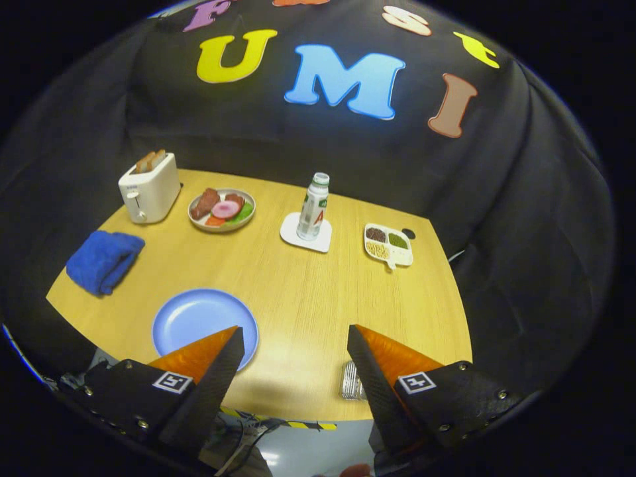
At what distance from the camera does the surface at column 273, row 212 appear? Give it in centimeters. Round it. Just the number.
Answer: 64
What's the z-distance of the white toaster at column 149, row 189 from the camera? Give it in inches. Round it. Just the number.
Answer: 17
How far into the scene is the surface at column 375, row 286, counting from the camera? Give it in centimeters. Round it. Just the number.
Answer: 49
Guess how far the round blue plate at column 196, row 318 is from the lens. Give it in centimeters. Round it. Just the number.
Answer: 34
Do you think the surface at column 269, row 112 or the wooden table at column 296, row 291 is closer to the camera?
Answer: wooden table at column 296, row 291
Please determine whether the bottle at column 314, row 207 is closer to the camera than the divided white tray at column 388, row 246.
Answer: Yes
